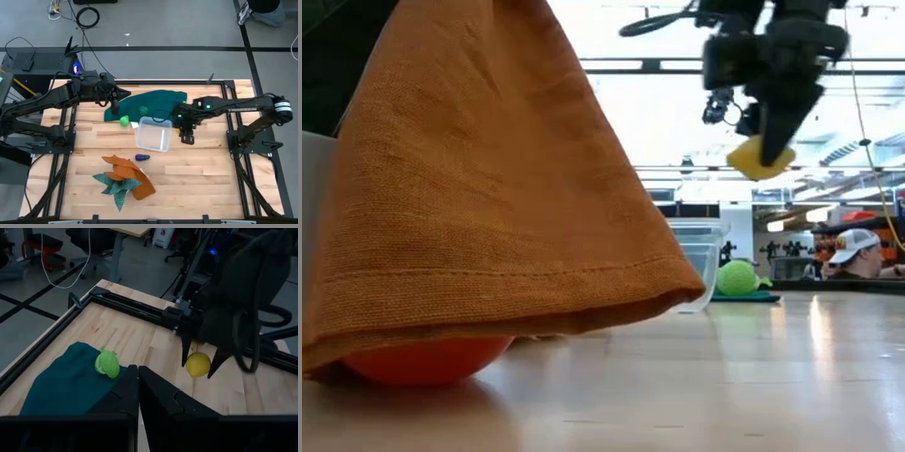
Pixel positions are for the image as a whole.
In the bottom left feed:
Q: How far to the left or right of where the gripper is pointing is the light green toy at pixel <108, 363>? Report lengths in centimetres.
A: Close to 3.9 centimetres to the left.
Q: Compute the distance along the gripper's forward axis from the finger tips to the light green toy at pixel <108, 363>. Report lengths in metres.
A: Still 0.335 metres.
